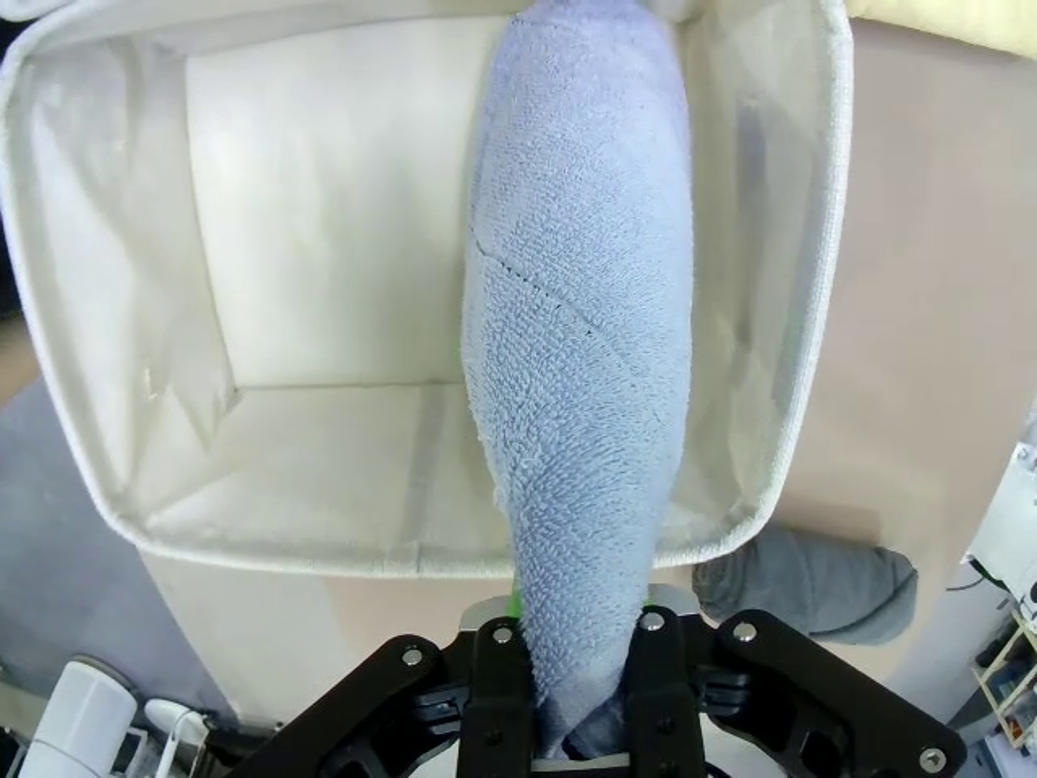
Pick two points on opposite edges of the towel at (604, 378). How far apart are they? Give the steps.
Actual size ≈ 5.1 cm
Edge pixels: (466, 376), (690, 380)
Size in pixels = sqrt((690 - 466)^2 + (380 - 376)^2) = 224 px
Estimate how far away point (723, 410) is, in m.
0.247
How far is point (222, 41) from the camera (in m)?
0.221
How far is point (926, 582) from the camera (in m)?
0.461
